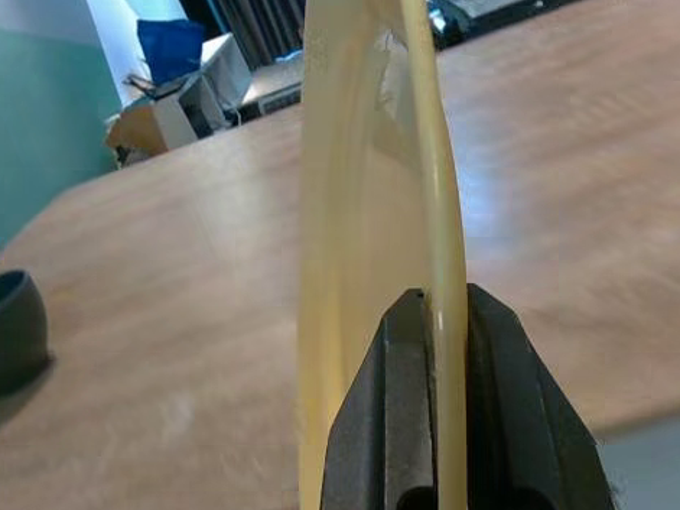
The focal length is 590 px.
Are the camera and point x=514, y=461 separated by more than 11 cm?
no
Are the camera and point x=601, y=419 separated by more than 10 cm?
yes
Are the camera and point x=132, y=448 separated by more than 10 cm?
yes
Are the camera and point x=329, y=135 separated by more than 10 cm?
yes
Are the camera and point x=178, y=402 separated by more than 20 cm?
yes
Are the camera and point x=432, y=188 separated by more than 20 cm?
no
